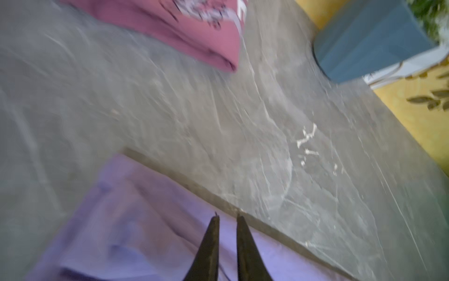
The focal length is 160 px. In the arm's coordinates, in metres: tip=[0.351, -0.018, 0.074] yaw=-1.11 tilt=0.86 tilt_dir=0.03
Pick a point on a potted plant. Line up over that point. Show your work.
Potted plant: pixel (376, 32)
Where the gripper would land: (197, 211)
Gap right in the picture ≈ 0.214 m
Gap up in the picture ≈ 0.210 m
Picture right, in the arm's axes = (cos(yaw), sin(yaw)) = (cos(-1.11), sin(-1.11)) = (0.445, -0.896)
Picture up, in the arm's axes = (-sin(yaw), cos(yaw)) = (0.896, 0.445)
Move = gap right · picture right + gap up · picture up = 0.214 · (0.445, -0.896) + 0.210 · (0.896, 0.445) = (0.283, -0.098) m
New position = tip + move = (0.351, -0.018) + (0.283, -0.098) = (0.634, -0.116) m
Length of the move = √(0.283² + (-0.098)²) = 0.299 m
Lined up to begin with (within 0.02 m)? 0.299 ≥ 0.02, so no
